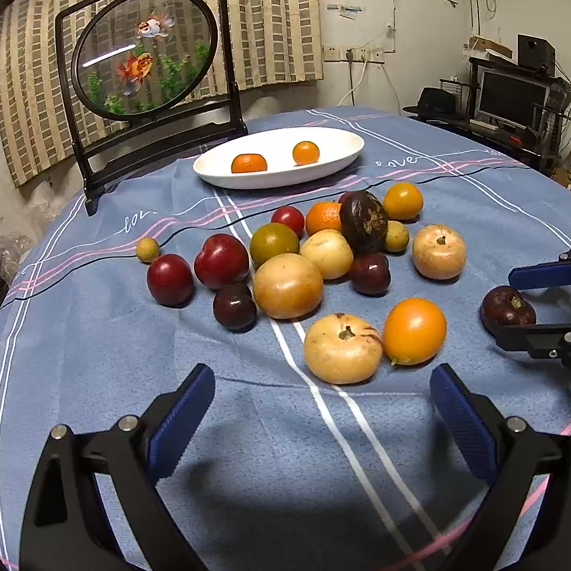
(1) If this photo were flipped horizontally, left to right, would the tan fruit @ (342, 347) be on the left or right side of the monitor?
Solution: right
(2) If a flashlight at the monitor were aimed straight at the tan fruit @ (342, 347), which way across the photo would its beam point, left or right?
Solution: left
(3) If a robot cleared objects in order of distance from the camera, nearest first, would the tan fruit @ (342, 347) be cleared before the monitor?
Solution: yes
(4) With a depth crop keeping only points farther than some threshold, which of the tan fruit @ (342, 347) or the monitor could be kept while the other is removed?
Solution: the monitor
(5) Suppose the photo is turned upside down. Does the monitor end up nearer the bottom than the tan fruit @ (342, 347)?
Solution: yes
